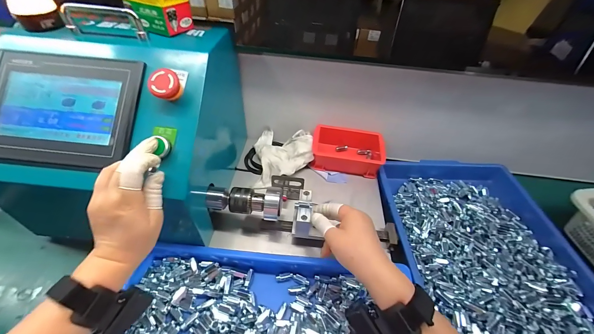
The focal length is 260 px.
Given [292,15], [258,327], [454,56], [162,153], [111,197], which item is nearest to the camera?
[111,197]

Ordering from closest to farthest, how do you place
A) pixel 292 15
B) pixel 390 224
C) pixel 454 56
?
1. pixel 390 224
2. pixel 454 56
3. pixel 292 15

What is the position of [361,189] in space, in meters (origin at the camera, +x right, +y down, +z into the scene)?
(0.133, 0.045, 0.526)

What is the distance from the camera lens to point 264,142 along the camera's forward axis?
1.916 ft

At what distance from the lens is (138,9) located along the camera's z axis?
14.27 inches

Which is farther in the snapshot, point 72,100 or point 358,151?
point 358,151

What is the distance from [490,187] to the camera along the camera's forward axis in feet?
1.92

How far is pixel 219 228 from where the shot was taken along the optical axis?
477 mm

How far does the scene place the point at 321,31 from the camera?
6.990 feet

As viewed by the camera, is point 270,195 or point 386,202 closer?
point 270,195

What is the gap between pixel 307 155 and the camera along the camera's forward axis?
53.5cm

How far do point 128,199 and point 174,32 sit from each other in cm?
25.5

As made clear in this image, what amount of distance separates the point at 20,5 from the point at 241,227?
1.467ft

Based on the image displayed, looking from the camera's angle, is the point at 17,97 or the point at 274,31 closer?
the point at 17,97

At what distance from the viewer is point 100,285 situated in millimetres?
261

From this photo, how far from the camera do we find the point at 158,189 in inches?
12.00

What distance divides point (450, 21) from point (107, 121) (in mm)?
1789

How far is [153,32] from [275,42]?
206.2cm

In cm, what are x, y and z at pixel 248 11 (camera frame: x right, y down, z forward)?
(-40.7, -129.7, 212.9)

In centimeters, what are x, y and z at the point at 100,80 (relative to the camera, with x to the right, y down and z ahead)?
(-26.0, -11.5, 33.9)

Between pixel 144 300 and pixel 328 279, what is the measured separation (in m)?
0.26

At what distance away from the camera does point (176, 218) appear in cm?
45.6

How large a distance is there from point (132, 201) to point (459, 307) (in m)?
0.46
